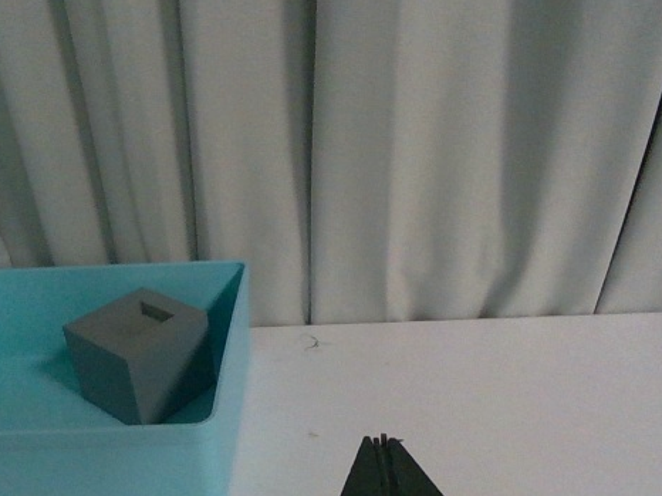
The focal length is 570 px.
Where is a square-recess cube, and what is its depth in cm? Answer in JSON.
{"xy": [142, 358], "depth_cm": 45.5}
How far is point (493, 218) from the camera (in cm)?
58.1
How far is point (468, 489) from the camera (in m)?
0.43
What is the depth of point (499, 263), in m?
0.61
